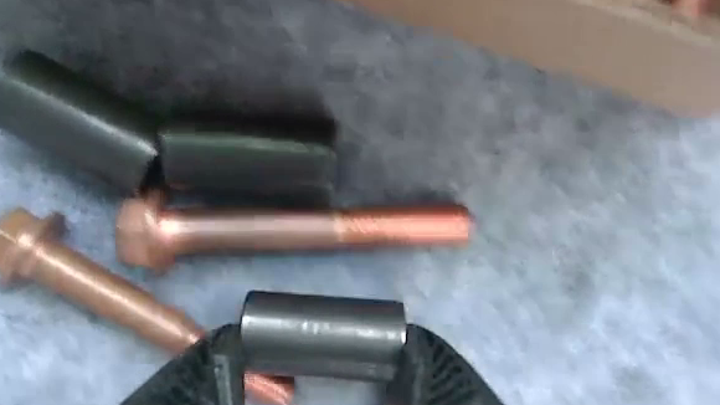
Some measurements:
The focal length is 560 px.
Question: So how long's the sleeve seen at (320, 331)? A rough figure will do.
Answer: 3 centimeters

Question: If you measured straight from the bolt seen at (298, 229) to the sleeve seen at (320, 331) with a ruler, what would you get? A rough figure will do.
Answer: 2 centimeters

